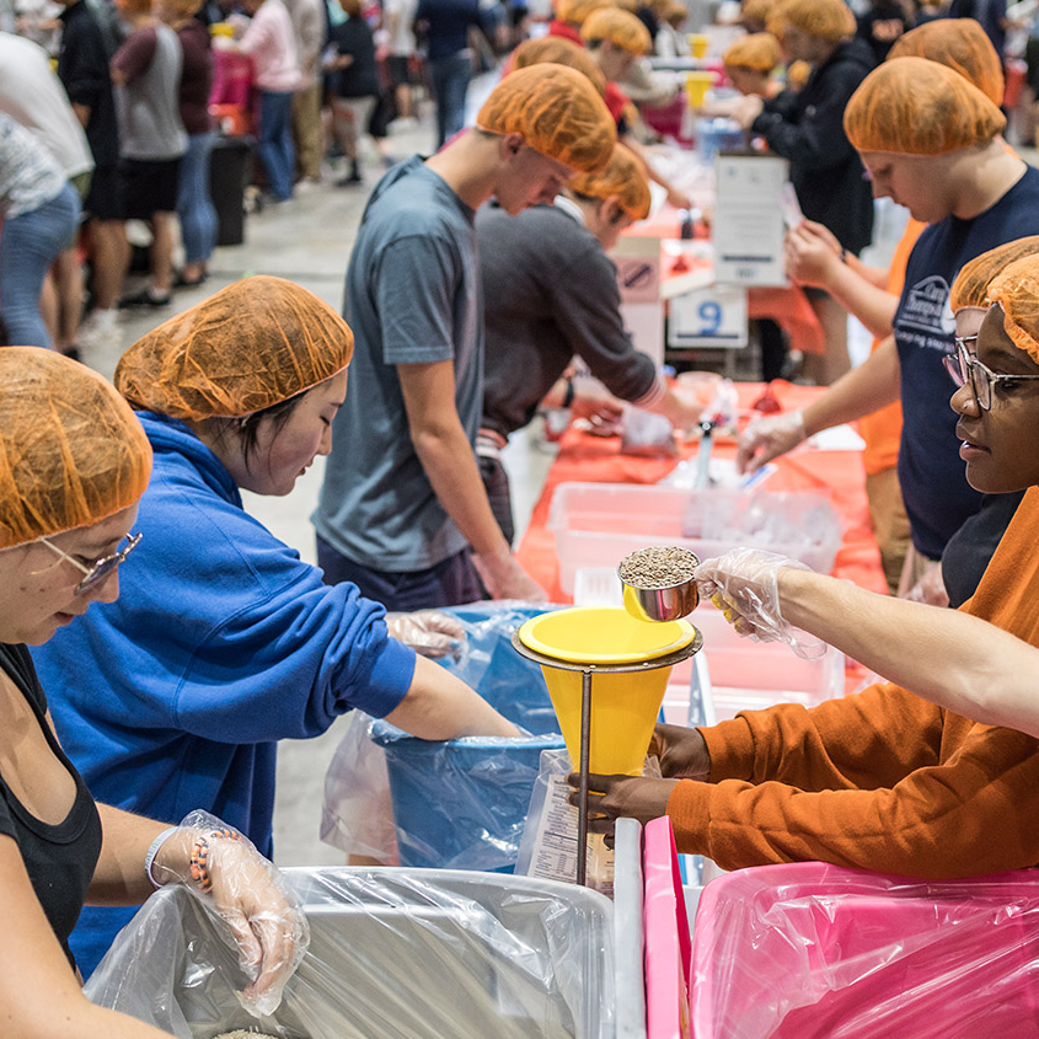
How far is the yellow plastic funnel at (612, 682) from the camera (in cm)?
160.2
